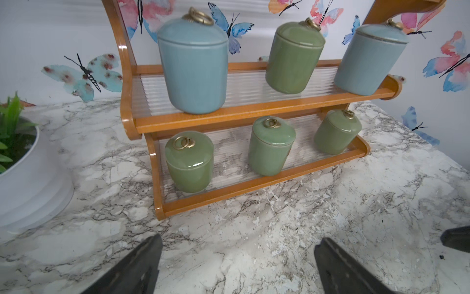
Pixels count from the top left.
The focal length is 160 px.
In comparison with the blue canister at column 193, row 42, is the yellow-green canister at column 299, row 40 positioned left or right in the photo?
right

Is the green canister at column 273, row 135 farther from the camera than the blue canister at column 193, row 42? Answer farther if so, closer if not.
farther

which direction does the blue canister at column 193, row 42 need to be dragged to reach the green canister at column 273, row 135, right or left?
right

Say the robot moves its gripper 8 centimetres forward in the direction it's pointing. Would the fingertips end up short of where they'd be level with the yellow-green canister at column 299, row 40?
yes

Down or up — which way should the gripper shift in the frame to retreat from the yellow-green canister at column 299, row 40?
down

